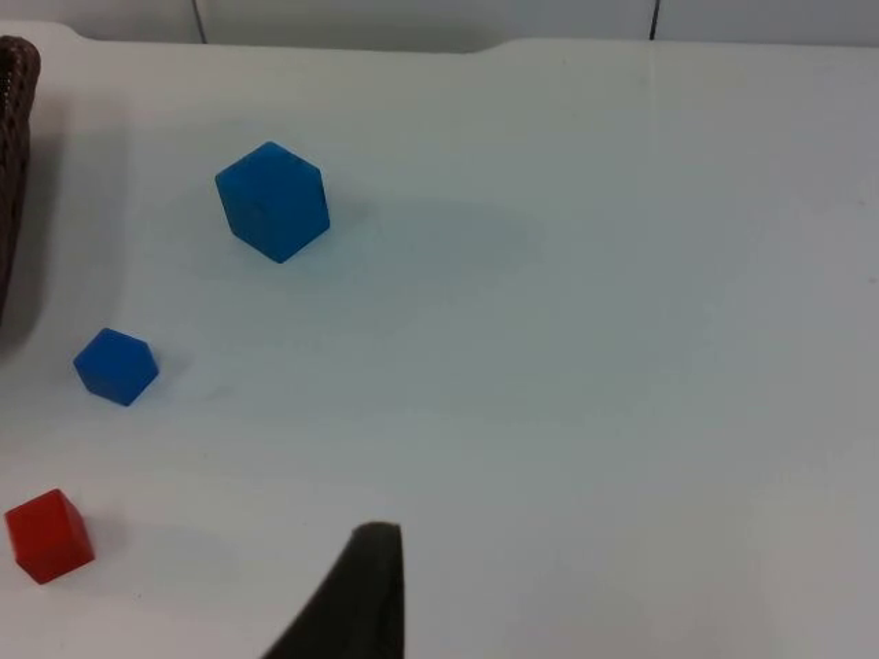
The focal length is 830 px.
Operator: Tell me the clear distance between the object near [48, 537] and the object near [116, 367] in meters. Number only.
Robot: 0.072
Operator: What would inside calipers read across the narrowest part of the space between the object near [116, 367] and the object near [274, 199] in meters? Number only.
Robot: 0.106
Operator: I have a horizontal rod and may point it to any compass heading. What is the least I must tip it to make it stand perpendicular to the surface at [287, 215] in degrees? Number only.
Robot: 2
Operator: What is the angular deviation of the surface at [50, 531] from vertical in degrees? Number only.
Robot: 87
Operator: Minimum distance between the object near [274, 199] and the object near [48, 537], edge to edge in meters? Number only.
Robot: 0.202
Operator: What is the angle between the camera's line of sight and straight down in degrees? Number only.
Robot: 41
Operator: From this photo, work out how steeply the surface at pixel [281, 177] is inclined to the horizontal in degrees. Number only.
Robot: 2
